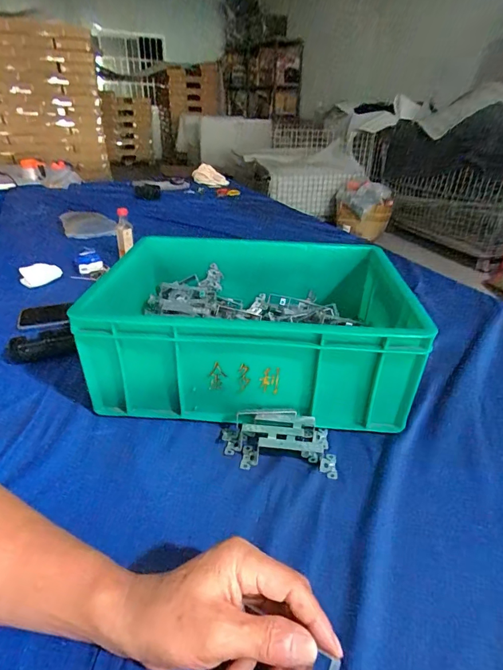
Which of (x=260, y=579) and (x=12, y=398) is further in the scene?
(x=12, y=398)

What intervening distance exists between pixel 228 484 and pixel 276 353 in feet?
0.502

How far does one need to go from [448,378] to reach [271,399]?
0.302m

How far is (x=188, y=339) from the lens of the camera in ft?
1.399

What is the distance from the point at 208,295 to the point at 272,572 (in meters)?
0.467

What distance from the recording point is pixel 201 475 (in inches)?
17.24

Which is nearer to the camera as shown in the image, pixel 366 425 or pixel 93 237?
pixel 366 425

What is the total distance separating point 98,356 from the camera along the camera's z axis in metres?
0.455

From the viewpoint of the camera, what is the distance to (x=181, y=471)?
0.444 m

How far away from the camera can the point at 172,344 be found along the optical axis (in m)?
0.438

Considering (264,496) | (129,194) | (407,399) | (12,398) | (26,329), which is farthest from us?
(129,194)

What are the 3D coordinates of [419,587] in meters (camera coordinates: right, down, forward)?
(0.144, 0.217, 0.337)

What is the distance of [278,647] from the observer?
0.236 m

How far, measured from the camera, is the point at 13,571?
28.0cm

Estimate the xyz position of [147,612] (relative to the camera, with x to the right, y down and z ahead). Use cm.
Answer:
(-6.6, 17.6, 24.7)

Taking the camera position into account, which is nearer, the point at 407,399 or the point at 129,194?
the point at 407,399

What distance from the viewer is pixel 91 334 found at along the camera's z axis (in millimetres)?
432

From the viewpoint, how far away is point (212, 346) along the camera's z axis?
43.2 centimetres

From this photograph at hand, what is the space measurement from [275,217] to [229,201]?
0.200 m

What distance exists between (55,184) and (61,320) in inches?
45.43

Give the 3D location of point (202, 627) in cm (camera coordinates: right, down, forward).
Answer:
(-2.9, 17.5, 23.4)

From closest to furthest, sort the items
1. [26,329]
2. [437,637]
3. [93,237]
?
1. [437,637]
2. [26,329]
3. [93,237]

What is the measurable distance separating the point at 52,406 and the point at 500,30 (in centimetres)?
281.4
